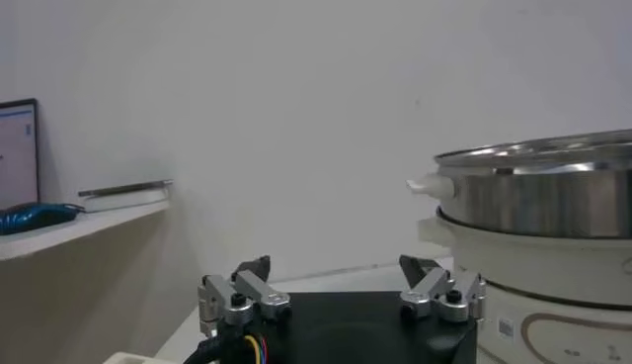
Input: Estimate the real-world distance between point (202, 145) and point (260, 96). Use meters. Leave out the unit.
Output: 0.156
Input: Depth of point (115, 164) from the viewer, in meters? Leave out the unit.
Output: 0.687
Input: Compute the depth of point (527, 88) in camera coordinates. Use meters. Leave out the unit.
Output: 0.628
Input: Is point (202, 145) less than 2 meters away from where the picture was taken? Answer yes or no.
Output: yes
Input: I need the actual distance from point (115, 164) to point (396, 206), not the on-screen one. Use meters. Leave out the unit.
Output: 0.598
